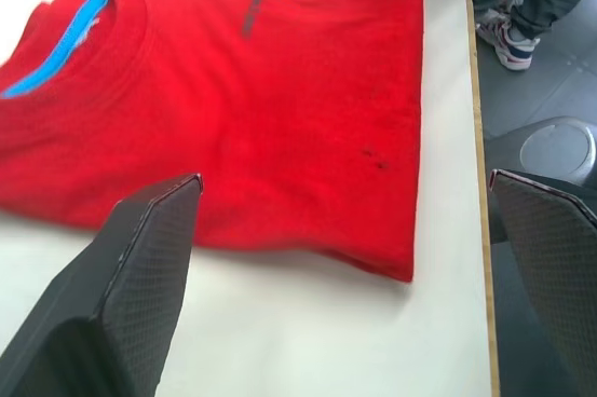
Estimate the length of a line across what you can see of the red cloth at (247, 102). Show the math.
True size ≈ 21.2 cm
Edge pixels: (6, 62), (419, 132)
Size in the image = √((419 - 6)² + (132 - 62)²) = 419 px
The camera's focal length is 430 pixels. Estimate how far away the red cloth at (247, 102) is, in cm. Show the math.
Distance = focal length · true size / size in the image = 430 · 21.2 / 419 = 21.8 cm
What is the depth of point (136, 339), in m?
0.063
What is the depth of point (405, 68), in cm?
22.9
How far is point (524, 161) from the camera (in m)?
0.360
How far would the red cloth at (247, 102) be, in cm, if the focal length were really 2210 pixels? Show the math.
Distance = focal length · true size / size in the image = 2210 · 21.2 / 419 = 111.8 cm
